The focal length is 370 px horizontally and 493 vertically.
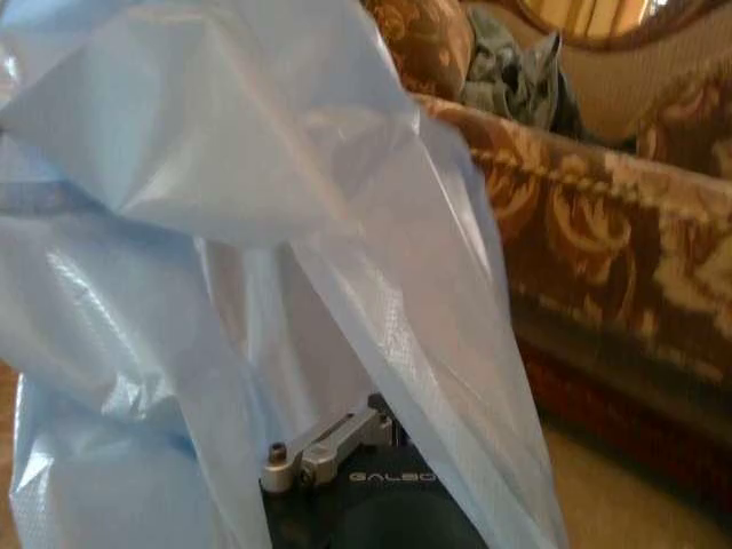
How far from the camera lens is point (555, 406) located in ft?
2.517

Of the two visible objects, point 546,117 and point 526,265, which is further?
point 546,117

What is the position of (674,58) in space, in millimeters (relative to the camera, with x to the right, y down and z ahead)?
(1015, -557, 1234)

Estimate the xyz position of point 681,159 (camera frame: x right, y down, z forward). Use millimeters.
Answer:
(852, -250, 1012)

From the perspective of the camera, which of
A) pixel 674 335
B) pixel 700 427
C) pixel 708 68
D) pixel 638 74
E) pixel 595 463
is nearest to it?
pixel 674 335

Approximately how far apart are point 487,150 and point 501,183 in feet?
0.182

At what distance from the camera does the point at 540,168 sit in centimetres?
65.7

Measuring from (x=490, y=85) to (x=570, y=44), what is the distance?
47.7 centimetres

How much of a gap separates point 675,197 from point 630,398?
0.294m

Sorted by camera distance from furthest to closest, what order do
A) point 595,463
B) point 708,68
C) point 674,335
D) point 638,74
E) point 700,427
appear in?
point 638,74, point 708,68, point 595,463, point 700,427, point 674,335

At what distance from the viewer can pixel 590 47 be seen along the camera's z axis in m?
1.353

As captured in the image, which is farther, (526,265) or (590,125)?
(590,125)

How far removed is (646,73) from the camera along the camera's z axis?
4.151 feet

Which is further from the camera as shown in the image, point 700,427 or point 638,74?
point 638,74

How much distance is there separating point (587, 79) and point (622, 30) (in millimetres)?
228

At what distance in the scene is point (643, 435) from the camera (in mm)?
706

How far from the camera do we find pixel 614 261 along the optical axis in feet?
2.001

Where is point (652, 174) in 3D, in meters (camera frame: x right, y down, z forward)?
(0.473, -0.134, 0.618)

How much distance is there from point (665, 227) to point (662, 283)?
6.6 centimetres

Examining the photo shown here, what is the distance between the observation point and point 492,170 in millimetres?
685

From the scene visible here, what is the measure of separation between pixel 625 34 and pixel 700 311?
3.653 feet

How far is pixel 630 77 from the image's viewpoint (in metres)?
1.284

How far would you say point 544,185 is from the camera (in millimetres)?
650
